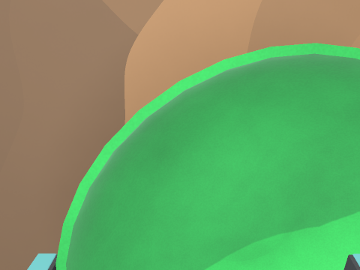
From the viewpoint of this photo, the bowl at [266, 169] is 140mm away.
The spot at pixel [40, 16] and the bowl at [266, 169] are 120mm apart.
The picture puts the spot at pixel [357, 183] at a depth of 138mm.
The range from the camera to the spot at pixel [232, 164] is 137mm.
